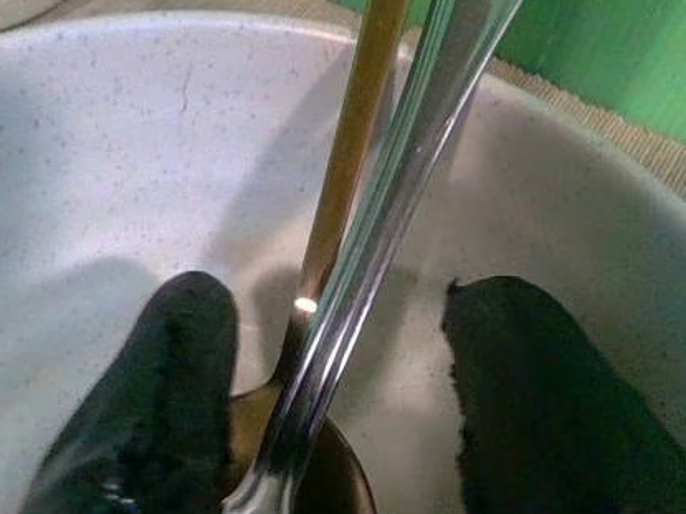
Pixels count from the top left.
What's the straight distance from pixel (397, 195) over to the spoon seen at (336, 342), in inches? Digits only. 1.0
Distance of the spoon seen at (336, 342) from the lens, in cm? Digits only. 10.4
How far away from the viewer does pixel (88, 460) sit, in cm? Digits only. 6.3
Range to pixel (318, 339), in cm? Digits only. 10.4
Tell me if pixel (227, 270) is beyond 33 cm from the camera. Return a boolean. False
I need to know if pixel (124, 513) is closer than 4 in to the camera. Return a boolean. True
